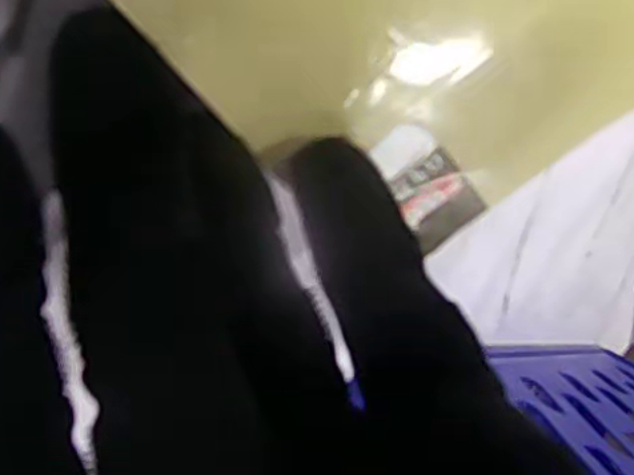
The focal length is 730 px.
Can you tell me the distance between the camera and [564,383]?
1.031 ft

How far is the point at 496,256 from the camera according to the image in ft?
0.92

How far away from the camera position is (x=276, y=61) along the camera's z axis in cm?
13.1

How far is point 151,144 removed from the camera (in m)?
0.10

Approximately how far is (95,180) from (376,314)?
0.05 m

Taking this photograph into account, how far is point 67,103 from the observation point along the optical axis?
0.326ft

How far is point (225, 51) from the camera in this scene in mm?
123

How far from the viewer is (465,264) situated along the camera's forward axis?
0.26 meters

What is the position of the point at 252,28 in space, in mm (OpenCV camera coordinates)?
(-11, -37, 124)

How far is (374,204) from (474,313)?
17.2cm

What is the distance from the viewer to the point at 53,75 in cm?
10.3

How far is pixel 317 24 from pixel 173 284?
2.60 inches

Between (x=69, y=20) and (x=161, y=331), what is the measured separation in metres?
0.05

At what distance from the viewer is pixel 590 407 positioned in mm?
290

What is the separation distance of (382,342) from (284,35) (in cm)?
5.8

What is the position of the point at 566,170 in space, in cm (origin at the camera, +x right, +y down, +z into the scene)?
(10.1, -2.8, 29.8)

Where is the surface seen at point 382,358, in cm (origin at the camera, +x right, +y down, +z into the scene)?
(0.9, 1.8, 10.8)
